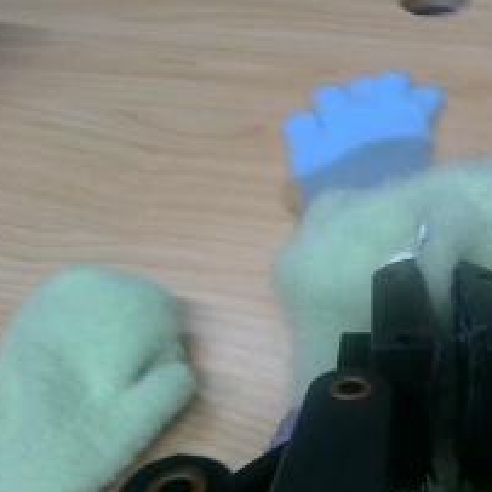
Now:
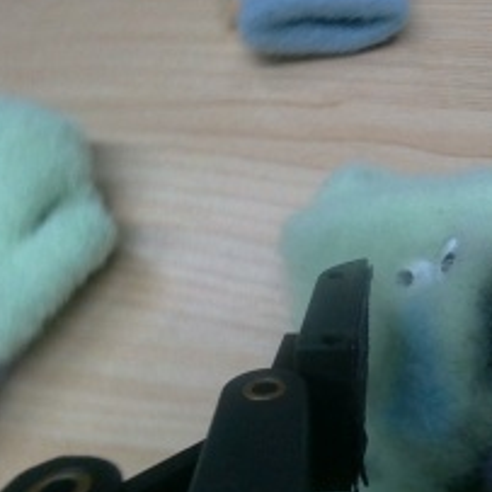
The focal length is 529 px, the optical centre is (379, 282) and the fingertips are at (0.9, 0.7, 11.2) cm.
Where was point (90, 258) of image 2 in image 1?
[175, 401]
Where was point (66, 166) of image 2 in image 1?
[164, 331]
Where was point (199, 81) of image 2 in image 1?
[262, 254]
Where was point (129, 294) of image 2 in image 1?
[200, 432]
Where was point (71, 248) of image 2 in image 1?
[162, 393]
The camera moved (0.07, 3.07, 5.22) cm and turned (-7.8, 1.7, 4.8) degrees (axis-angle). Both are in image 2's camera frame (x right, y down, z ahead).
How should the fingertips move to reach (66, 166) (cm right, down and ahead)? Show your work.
Match in image 1: (164, 331)
Lens distortion: small
Without the rotation = (164, 331) rotated by (7.8, -1.7, -4.8) degrees = (149, 278)
Parallax in y = 278 − 166 = 112 px
Pixels from centre = 278 − 282 = -4 px
Depth = (focal length × move down − pixels from centre × move ahead) / parallax = (529 × 3.07 − (-4) × 5.22) / 112 = (1624.03 − (-20.88)) / 112 = 1644.91 / 112 = 14.7 cm
Right of the camera = (x − centre x) × depth / focal length = (66 − 379) × 14.7 / 529 = -8.7 cm
Down from the camera = (y − centre y) × depth / focal length = (166 − 282) × 14.7 / 529 = -3.2 cm
From the fingertips = (right, down, depth) − fingertips = (-8.7, -3.2, 14.7) − (0.9, 0.7, 11.2) = (-9.6, -3.9, 3.5) cm
Between the fingers? no
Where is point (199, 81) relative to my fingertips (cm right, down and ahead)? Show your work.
Match in image 1: (262, 254)
Lens distortion: small
Without the rotation = (262, 254) rotated by (7.8, -1.7, -4.8) degrees = (238, 191)
Parallax in y = 191 − 81 = 110 px
Pixels from centre = 191 − 282 = -91 px
Depth = (focal length × move down − pixels from centre × move ahead) / parallax = (529 × 3.07 − (-91) × 5.22) / 110 = (1624.03 − (-475.02)) / 110 = 2099.05 / 110 = 19.1 cm
Right of the camera = (x − centre x) × depth / focal length = (199 − 379) × 19.1 / 529 = -6.5 cm
Down from the camera = (y − centre y) × depth / focal length = (81 − 282) × 19.1 / 529 = -7.3 cm
From the fingertips = (right, down, depth) − fingertips = (-6.5, -7.3, 19.1) − (0.9, 0.7, 11.2) = (-7.4, -8.0, 7.9) cm
Between the fingers? no
